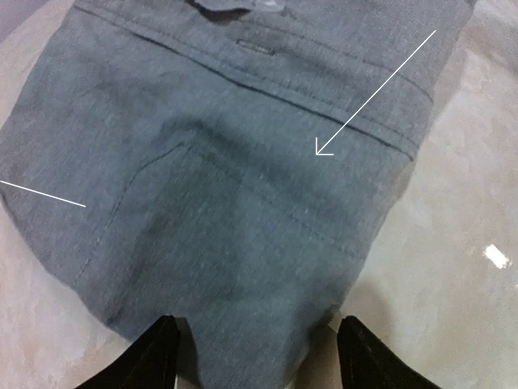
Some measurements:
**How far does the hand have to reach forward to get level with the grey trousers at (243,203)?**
The grey trousers at (243,203): 0.042 m.

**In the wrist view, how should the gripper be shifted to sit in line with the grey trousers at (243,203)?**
Correction is 0.006 m to the left and 0.032 m up.

